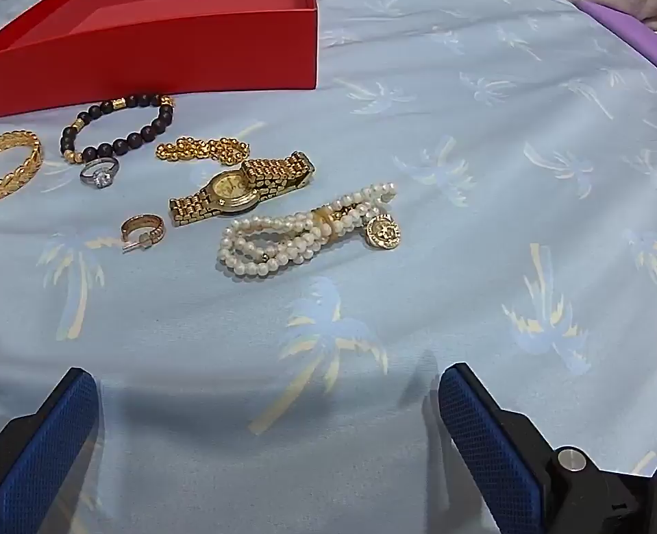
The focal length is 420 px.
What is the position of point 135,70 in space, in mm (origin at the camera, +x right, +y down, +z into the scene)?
(-108, -114, 208)

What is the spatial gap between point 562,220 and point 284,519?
16.6 cm

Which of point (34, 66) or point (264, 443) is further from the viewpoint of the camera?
point (34, 66)

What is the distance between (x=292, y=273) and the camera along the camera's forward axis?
5.86 inches

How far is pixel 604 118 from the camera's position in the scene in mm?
249

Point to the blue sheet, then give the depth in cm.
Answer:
[507, 178], 18.9 cm

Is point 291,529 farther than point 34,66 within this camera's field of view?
No

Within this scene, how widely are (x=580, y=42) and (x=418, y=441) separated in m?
0.468

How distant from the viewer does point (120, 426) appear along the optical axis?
0.109 metres

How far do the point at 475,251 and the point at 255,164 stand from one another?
95 millimetres

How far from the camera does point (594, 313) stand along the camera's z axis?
14.6 centimetres

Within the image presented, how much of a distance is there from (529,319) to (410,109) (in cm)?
13.7

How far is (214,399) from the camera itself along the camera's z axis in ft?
0.383

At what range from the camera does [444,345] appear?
13.3 centimetres

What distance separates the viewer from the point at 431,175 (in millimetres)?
185

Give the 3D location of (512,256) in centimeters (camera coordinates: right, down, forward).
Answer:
(7.4, -0.4, 15.8)

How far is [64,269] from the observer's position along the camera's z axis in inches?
5.57

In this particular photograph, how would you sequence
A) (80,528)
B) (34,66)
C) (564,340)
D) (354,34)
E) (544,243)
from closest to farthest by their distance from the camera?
(80,528) < (564,340) < (544,243) < (34,66) < (354,34)
